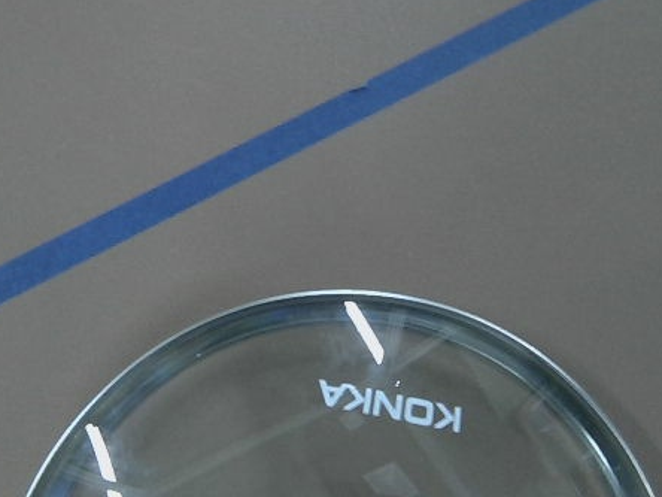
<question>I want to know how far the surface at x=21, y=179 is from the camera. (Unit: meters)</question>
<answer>0.203</answer>
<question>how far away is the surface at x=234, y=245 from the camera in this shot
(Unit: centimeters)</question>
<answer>20.4</answer>
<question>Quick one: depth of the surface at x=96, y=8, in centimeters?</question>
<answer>21.4</answer>
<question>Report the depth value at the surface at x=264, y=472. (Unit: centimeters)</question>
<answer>19.1</answer>
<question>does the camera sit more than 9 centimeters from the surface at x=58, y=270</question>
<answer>Yes</answer>
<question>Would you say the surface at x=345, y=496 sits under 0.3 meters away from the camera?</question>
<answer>Yes</answer>
